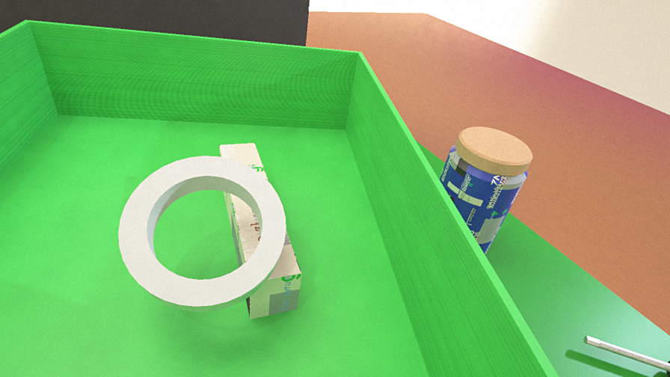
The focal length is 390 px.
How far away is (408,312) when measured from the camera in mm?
330

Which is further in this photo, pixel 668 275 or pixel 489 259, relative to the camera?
pixel 668 275

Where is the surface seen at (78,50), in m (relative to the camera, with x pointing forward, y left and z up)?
(0.466, 0.310, 0.167)

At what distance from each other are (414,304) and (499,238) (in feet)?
0.566

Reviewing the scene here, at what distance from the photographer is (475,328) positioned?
231 mm

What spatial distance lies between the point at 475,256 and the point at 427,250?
0.067m

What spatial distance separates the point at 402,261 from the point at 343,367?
0.346 ft

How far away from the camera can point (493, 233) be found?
0.380 metres

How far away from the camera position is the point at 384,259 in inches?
14.96

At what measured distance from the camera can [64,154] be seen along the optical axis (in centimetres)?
44.4

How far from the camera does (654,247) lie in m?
1.966

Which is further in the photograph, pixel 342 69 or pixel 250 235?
pixel 342 69

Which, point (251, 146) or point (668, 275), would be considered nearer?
point (251, 146)

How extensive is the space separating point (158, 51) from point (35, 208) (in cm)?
22.9

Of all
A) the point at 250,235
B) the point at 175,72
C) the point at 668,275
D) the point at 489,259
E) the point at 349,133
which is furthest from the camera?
the point at 668,275

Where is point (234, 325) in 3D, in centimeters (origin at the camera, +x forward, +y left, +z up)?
(30.1, 7.9, -10.7)

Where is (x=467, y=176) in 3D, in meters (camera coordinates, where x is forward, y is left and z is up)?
(0.345, -0.119, 0.010)

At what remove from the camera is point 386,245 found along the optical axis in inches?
15.38

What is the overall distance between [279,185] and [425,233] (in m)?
0.208

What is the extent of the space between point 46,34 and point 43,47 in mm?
18

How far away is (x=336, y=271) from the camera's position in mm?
359

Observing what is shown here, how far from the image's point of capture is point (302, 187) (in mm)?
456

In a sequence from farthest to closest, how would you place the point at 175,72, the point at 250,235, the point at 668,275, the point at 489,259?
the point at 668,275, the point at 175,72, the point at 489,259, the point at 250,235
